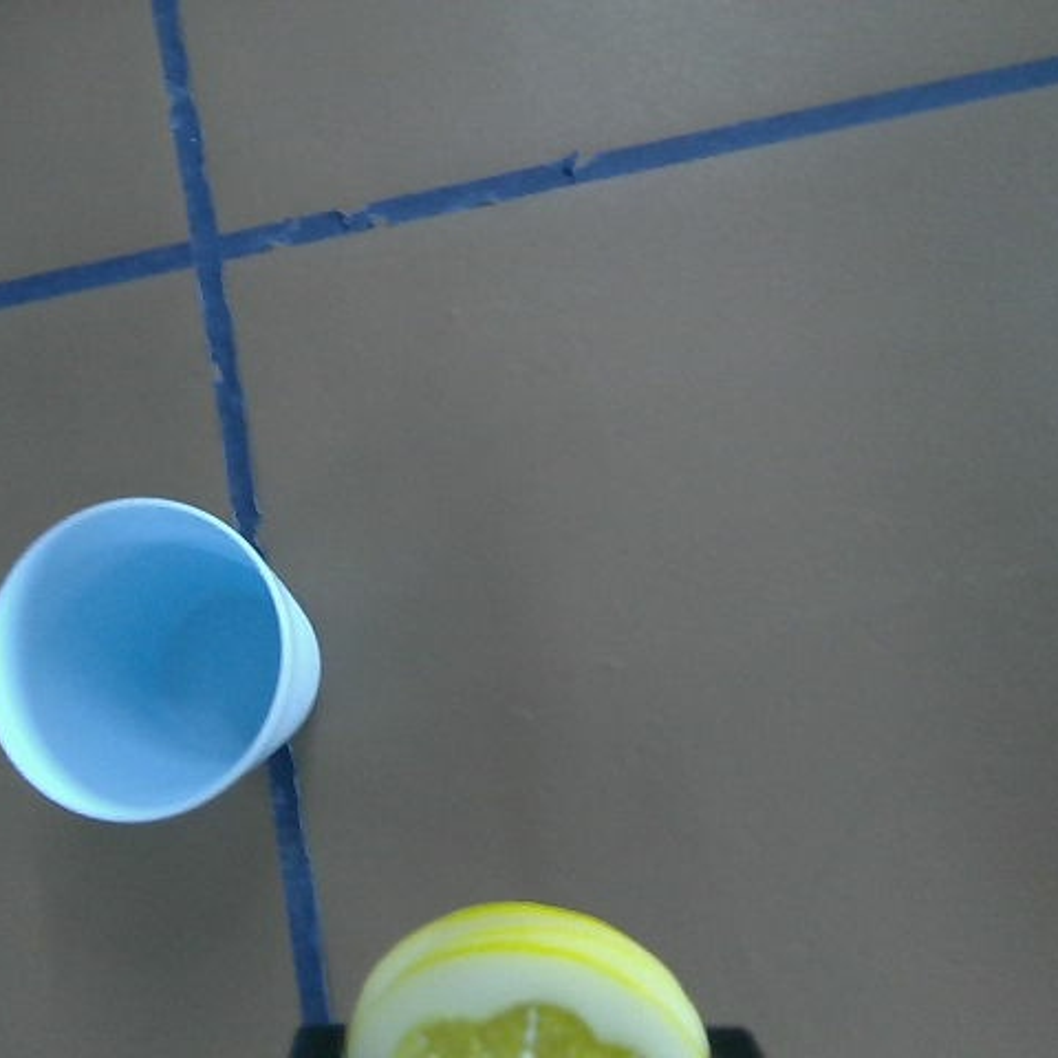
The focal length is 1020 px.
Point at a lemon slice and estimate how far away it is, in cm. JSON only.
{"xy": [494, 979], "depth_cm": 13.6}
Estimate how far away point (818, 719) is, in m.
0.309
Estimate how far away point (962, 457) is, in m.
0.319
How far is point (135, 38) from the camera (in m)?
0.373
